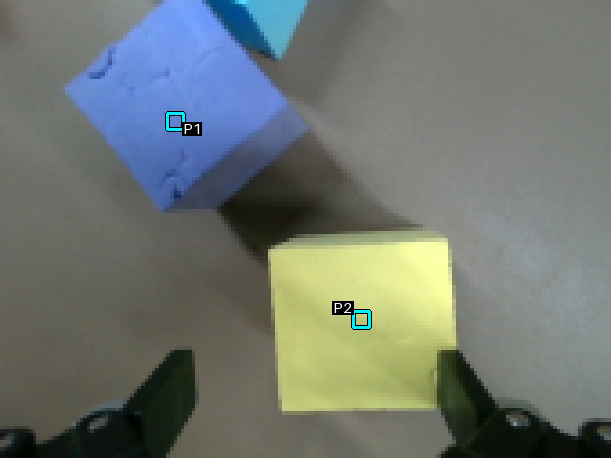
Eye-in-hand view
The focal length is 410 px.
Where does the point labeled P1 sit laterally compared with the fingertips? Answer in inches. Just about 2.0 inches to the left.
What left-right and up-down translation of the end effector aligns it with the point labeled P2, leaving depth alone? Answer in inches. Needs 0.7 inches to the right and 0.9 inches up to point at the point labeled P2.
